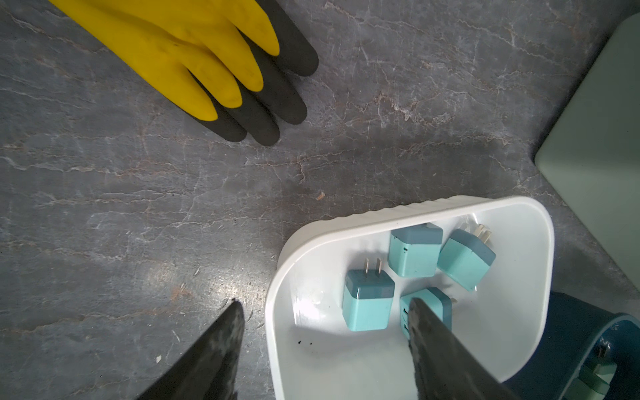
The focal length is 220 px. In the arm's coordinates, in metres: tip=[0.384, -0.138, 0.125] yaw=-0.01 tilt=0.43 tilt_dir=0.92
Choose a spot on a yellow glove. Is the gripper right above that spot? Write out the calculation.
Yellow glove: pixel (194, 62)
Going straight down, the gripper lands at: (289, 239)
Error right in the picture ≈ -0.061 m
Error up in the picture ≈ 0.122 m
Picture right, in the arm's axes = (cos(yaw), sin(yaw)) = (cos(-0.01), sin(-0.01)) = (1.000, -0.010)
Picture up, in the arm's axes = (-sin(yaw), cos(yaw)) = (0.010, 1.000)
Move = error right * picture right + error up * picture up = -0.061 * (1.000, -0.010) + 0.122 * (0.010, 1.000) = (-0.060, 0.123) m
Target = tip + move = (0.384, -0.138) + (-0.060, 0.123) = (0.324, -0.015) m
Length of the move = sqrt((-0.060)^2 + 0.123^2) = 0.137 m
Lined up (within 0.02 m)? 0.137 >= 0.02, so no
